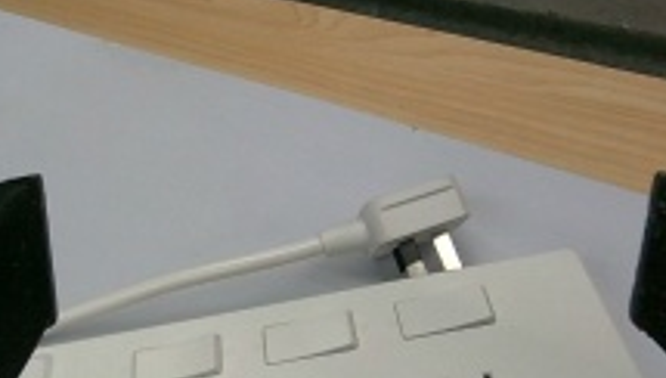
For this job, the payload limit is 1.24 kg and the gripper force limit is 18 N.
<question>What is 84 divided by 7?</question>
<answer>12</answer>
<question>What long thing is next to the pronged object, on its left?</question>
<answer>Cable</answer>
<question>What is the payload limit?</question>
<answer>The payload limit is 1.24 kg.</answer>
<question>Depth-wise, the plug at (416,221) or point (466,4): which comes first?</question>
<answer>The plug at (416,221)</answer>
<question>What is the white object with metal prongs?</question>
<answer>An electrical plug</answer>
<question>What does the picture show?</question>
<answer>A white power strip and a plug with its cable lie on a pale surface, with a wood-look band behind and dark gripper fingers at the sides.</answer>
